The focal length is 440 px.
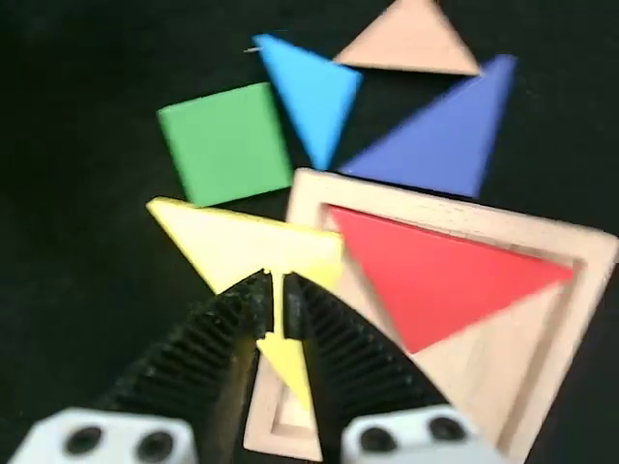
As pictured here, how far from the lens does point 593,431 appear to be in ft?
0.67

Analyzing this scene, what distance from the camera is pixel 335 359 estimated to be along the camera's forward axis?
95 millimetres

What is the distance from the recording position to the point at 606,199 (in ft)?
0.56

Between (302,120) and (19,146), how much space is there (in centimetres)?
9.6

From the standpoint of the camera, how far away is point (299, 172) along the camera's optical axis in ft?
0.50

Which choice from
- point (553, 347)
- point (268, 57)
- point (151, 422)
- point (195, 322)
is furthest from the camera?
point (553, 347)

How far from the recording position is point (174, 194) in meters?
0.16

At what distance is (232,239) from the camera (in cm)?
15.4

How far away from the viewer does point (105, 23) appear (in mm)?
141

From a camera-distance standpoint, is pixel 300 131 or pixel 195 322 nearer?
pixel 195 322

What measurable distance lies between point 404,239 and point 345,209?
0.02 m

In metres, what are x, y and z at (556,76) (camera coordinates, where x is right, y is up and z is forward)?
(0.089, 0.052, 0.155)

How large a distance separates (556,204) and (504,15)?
7.2 centimetres

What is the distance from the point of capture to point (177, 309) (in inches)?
6.74

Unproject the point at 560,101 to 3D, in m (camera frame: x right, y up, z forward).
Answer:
(0.092, 0.045, 0.158)

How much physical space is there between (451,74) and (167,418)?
0.446 feet

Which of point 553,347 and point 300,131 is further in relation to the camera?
point 553,347
